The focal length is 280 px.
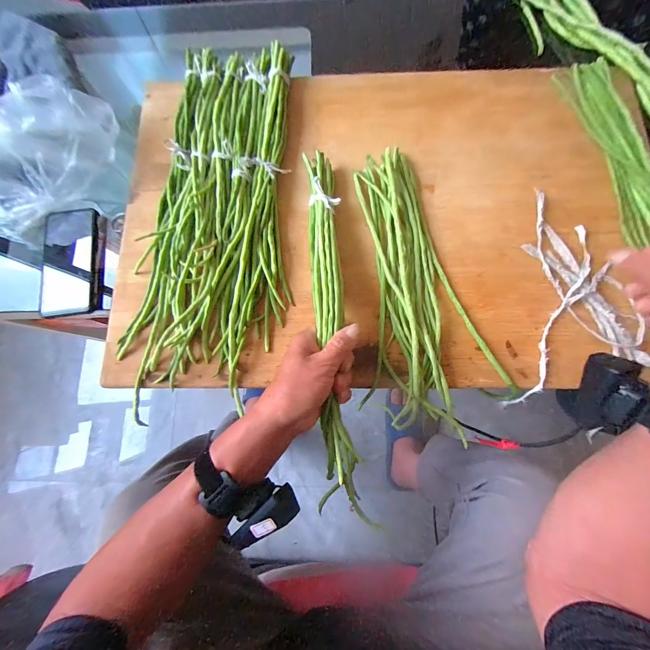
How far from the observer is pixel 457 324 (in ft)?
1.249

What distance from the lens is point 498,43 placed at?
0.660 metres

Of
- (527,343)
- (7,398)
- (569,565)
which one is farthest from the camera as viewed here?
(7,398)

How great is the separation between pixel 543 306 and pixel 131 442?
979 mm

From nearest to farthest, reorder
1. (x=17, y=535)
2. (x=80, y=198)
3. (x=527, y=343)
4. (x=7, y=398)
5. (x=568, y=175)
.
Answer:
(x=527, y=343) < (x=568, y=175) < (x=80, y=198) < (x=7, y=398) < (x=17, y=535)

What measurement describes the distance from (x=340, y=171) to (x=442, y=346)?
0.295 m

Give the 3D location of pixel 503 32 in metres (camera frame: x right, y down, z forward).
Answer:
(0.403, -0.662, 0.640)

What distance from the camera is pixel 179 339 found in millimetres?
361

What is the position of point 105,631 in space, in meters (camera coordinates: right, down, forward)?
(-0.177, 0.247, 0.228)

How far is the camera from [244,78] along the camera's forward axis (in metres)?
0.439

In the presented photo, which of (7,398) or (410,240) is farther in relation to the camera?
(7,398)

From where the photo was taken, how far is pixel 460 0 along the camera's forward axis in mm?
650

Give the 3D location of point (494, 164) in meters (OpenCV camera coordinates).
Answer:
(0.255, -0.242, 0.426)

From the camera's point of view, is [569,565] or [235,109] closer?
[569,565]

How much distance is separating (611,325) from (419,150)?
349 mm

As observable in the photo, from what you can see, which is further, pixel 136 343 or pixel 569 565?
pixel 136 343

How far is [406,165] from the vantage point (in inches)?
16.19

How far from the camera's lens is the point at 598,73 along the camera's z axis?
42.5 cm

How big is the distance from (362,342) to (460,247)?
198 millimetres

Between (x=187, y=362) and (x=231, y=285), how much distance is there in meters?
0.118

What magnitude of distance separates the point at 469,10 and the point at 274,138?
2.098 ft

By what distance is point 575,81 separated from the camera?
0.433 meters

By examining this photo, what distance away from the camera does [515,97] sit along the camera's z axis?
0.442m
